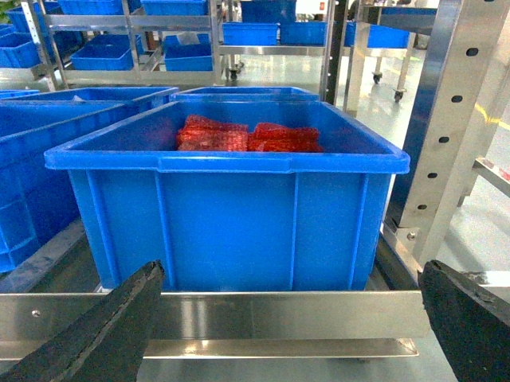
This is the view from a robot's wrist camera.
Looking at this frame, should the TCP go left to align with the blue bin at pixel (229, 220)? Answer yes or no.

Yes

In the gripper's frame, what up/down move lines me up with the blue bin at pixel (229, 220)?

0.115m down

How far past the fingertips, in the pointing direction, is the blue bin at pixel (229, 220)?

About 0.195m

